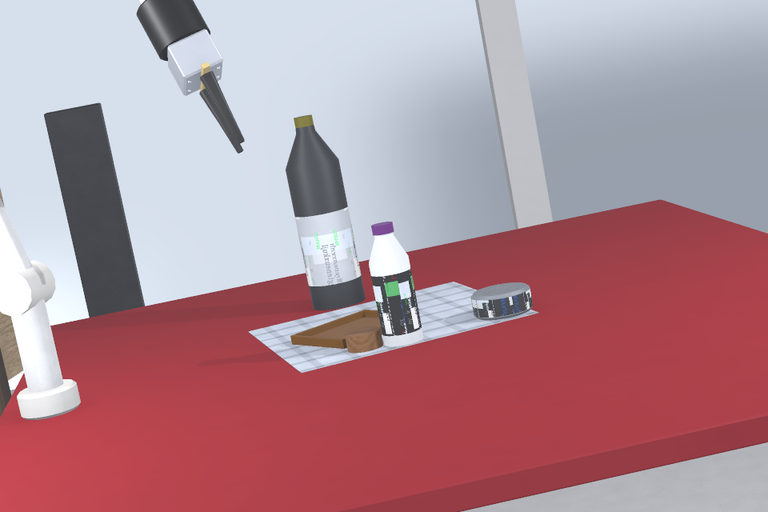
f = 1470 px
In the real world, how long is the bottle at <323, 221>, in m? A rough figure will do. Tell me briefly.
It's 0.3 meters long.
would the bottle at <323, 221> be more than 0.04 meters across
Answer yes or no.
Yes.
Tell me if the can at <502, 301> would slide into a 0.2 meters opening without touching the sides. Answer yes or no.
Yes.
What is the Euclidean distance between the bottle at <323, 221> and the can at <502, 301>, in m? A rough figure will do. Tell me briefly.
Around 0.4 meters, point to point.
